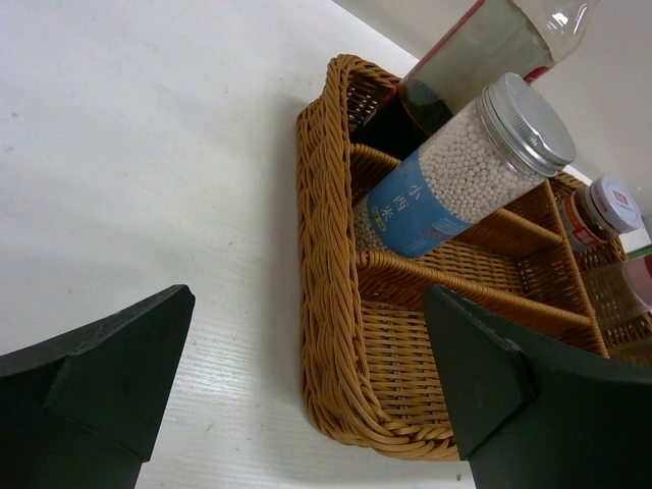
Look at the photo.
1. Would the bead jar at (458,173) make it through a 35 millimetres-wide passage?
no
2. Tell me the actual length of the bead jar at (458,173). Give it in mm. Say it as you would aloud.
one hundred thirty-six millimetres
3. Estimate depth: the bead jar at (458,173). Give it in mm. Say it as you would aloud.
two hundred fourteen millimetres
